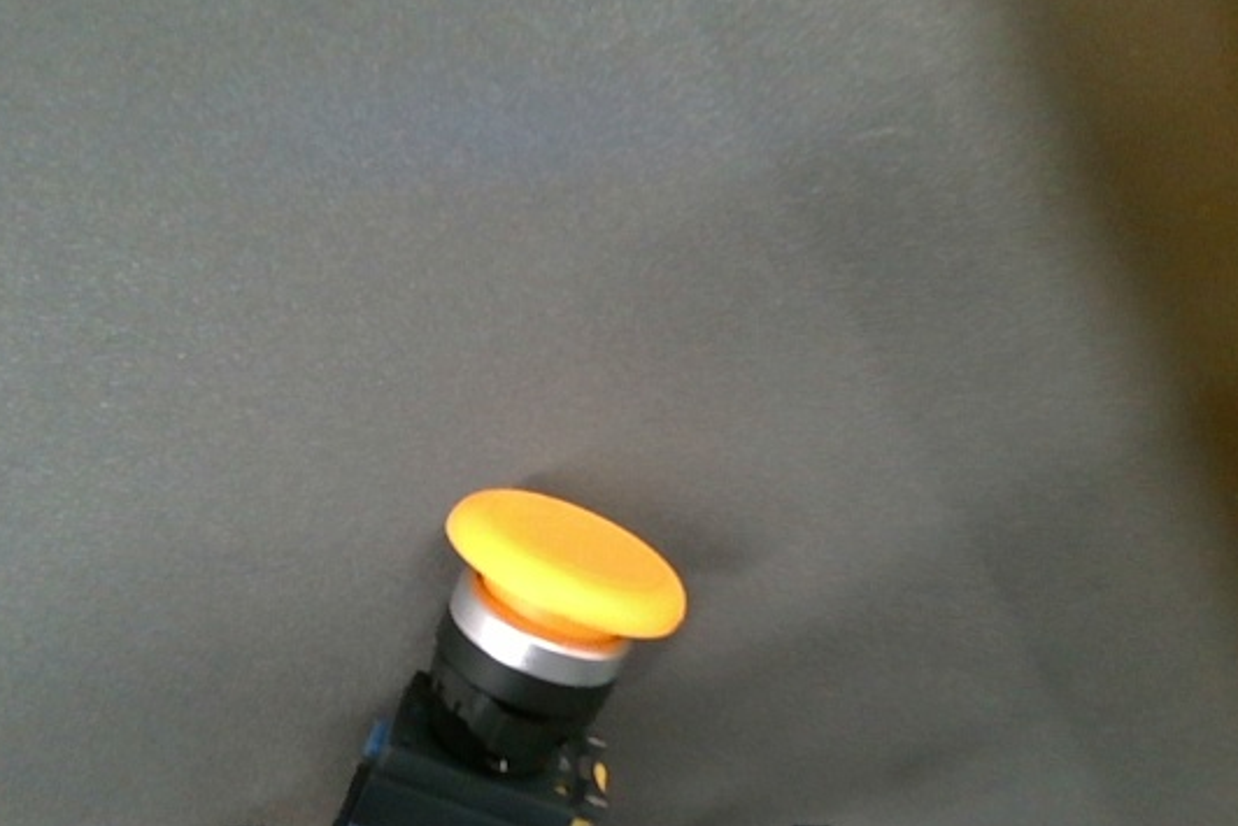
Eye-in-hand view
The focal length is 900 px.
At its longest, the yellow button at pixel [552, 561] measures roughly 41 mm.
The camera depth at the yellow button at pixel [552, 561] is 141 mm.
